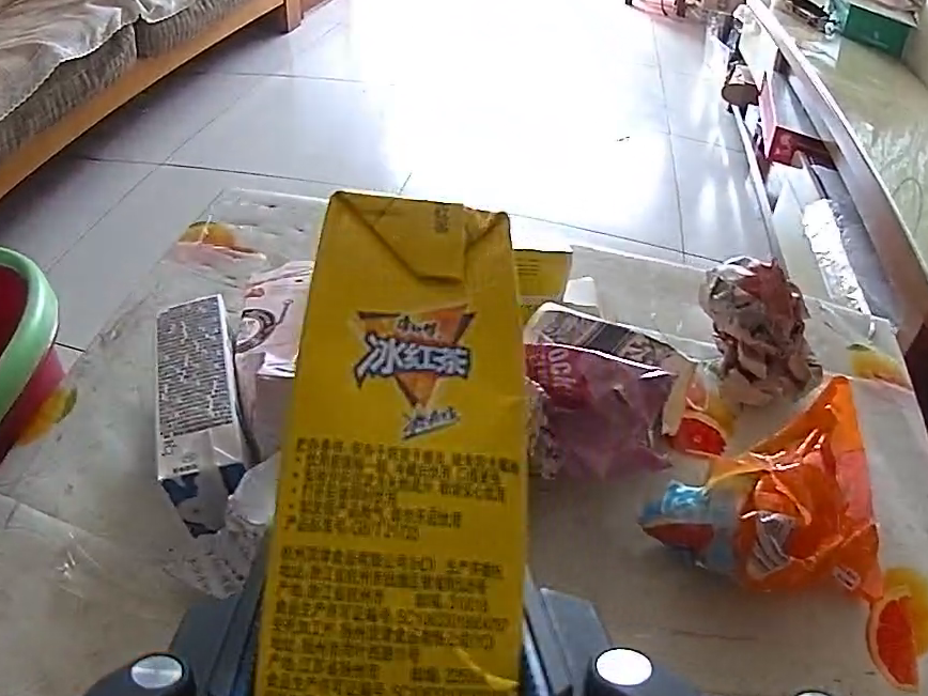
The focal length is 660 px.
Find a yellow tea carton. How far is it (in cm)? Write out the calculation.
Position in the image: (395, 521)
Edge pixels: (263, 581), (523, 596)
Apparent size = √((523 − 263)² + (596 − 581)²) = 260 px
Actual size ≈ 3.5 cm
Distance from the camera = focal length × actual size / apparent size = 660 × 3.5 / 260 = 8.9 cm
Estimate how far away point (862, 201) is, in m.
0.75
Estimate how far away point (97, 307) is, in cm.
108.5
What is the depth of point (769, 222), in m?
1.16
